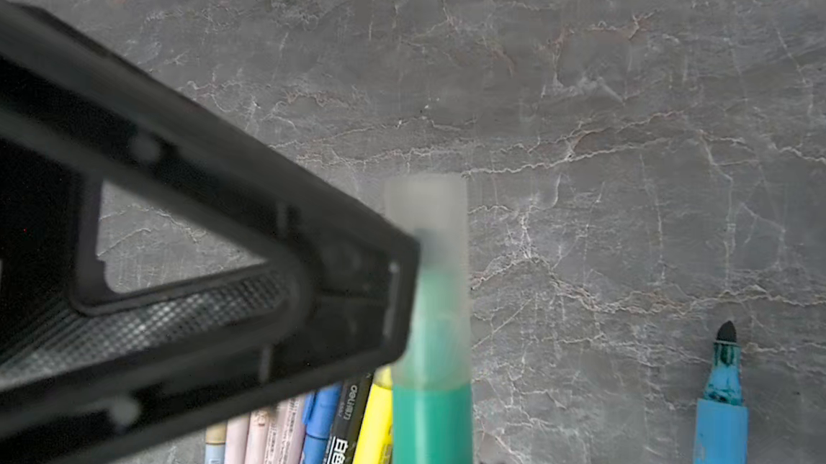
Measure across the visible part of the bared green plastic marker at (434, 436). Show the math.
Real span: about 1.4 cm
Opposite edges: (392, 438), (472, 436)
Apparent span = sqrt((472 - 392)^2 + (438 - 436)^2) = 80 px
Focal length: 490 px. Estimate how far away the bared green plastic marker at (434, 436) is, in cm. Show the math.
Depth = focal length * real span / apparent span = 490 * 1.4 / 80 = 8.6 cm
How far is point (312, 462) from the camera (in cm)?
22.2
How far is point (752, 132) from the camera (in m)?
0.187
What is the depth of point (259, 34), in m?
0.307
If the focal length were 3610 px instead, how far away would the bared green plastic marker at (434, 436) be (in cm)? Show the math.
Depth = focal length * real span / apparent span = 3610 * 1.4 / 80 = 63.2 cm
